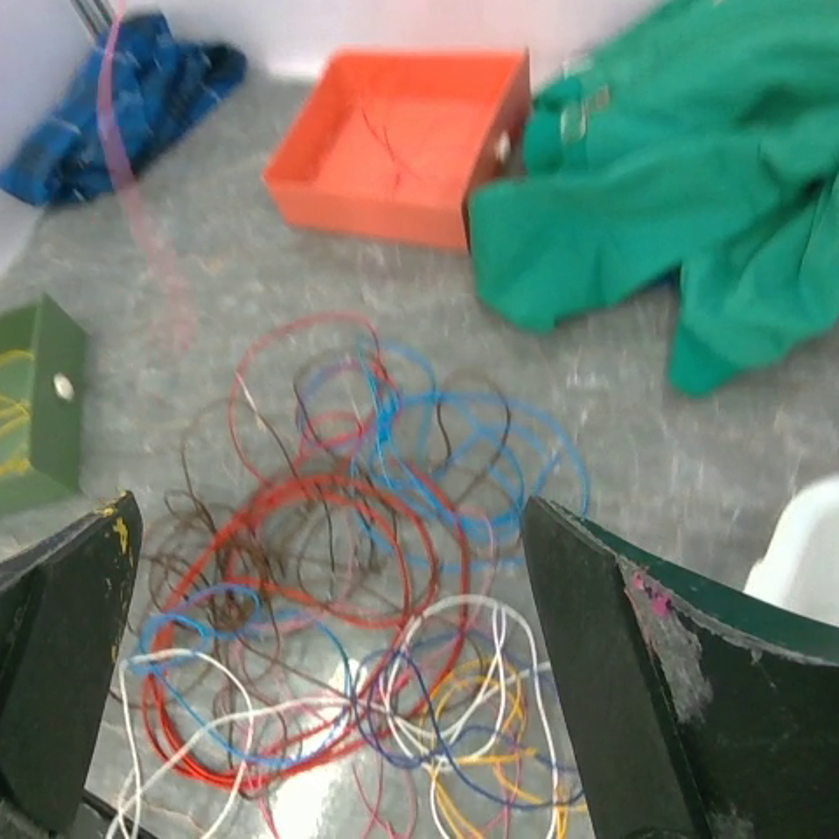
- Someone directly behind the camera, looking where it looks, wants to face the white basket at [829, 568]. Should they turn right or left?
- right
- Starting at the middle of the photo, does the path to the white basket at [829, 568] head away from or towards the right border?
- towards
